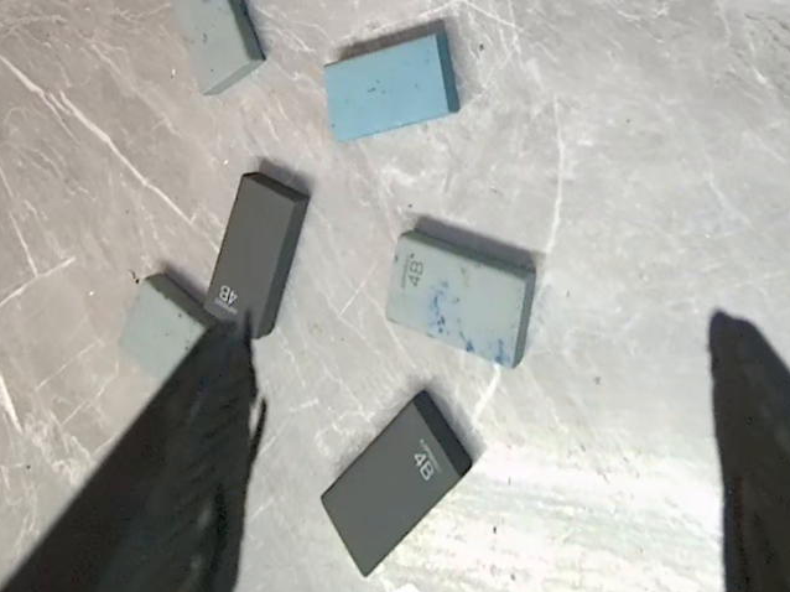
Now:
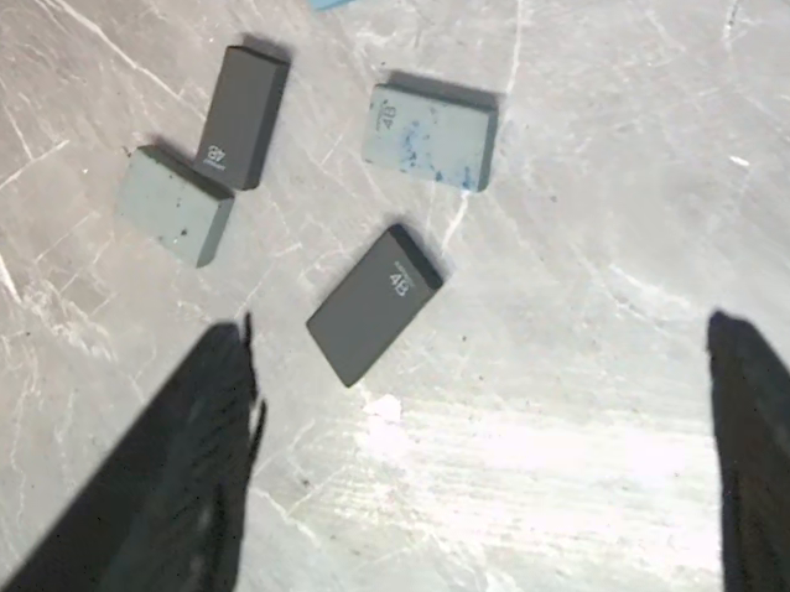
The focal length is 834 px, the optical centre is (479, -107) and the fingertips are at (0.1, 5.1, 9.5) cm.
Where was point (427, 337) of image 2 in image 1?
[453, 524]
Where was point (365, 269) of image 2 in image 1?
[387, 441]
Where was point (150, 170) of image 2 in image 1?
[159, 303]
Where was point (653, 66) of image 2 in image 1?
[711, 238]
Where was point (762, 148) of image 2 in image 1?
out of view
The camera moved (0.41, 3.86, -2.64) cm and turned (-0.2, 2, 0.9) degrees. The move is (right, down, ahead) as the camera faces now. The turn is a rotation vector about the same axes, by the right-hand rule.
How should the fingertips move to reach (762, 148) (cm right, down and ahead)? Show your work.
In image 1: out of view, so can't triangulate
Depth by eye ~ 25.4 cm
Right of the camera ~ 8.6 cm
Down from the camera ~ 7.2 cm
Offset = (right, down, depth) - fingertips = (8.6, 7.2, 25.4) - (0.1, 5.1, 9.5) = (8.5, 2.1, 15.9) cm
Between the fingers? no
